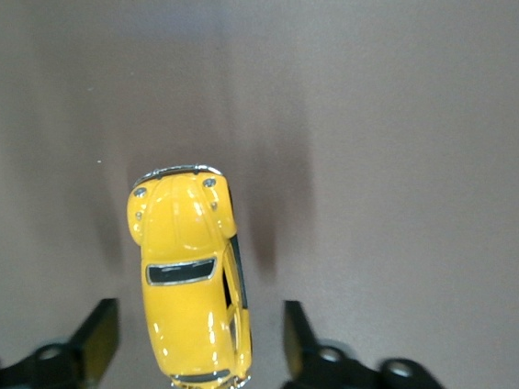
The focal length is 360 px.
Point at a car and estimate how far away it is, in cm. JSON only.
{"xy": [190, 280], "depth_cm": 14.3}
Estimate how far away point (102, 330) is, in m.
0.137
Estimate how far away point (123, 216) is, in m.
0.173
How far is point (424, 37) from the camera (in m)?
0.154
